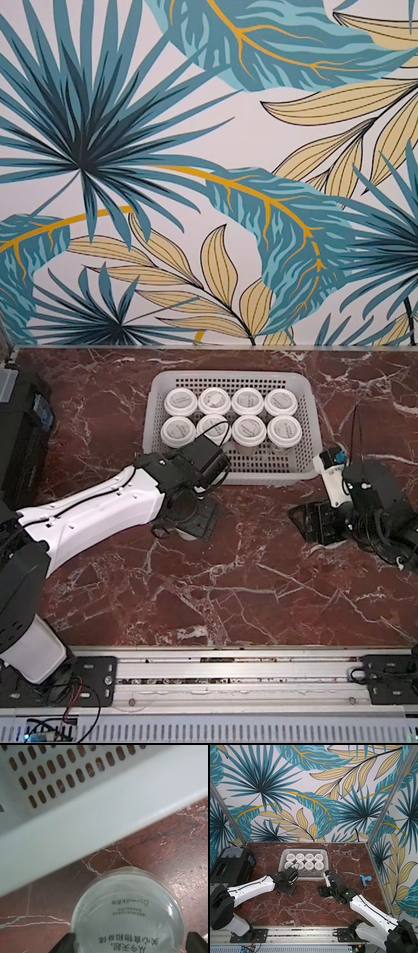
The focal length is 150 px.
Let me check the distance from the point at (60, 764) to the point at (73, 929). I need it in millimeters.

About 123 millimetres

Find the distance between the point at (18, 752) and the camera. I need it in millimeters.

About 145 millimetres

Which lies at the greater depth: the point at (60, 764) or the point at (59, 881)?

The point at (59, 881)

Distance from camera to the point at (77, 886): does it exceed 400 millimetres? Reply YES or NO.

NO

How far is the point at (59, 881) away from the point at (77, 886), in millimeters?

About 18 millimetres

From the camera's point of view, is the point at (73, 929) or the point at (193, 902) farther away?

The point at (193, 902)

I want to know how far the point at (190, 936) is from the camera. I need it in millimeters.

About 82 millimetres

